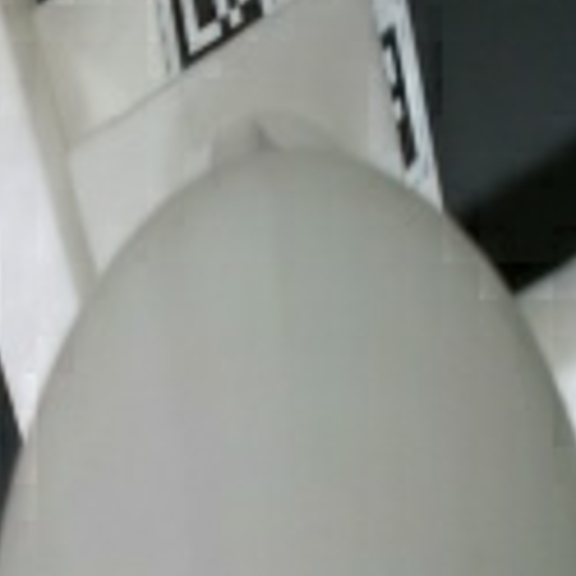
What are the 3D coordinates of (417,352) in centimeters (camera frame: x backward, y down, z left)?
(-6.0, 0.3, -1.0)

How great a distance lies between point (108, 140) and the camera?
127mm

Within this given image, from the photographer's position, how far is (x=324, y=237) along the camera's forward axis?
0.064 meters

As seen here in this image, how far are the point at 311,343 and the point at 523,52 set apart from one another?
15.1cm

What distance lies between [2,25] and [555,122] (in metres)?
0.138

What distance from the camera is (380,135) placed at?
0.422 ft

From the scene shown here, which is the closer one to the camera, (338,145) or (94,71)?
(338,145)

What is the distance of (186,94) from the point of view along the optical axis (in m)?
0.126

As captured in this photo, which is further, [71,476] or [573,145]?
[573,145]

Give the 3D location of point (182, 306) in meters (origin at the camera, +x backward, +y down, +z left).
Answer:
(-0.060, 0.001, 0.009)

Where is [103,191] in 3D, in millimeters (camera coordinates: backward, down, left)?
(-127, -10, 33)

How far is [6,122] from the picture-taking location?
15.5 centimetres

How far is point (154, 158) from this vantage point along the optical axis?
127 mm

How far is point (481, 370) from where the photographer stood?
62mm

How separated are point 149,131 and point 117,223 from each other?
1.1cm

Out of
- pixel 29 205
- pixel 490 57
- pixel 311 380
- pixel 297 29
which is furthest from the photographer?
pixel 490 57

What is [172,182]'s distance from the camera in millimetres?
128

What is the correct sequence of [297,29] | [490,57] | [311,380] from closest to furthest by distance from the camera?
[311,380], [297,29], [490,57]

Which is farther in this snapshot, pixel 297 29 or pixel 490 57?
pixel 490 57

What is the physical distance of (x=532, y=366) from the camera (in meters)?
0.067
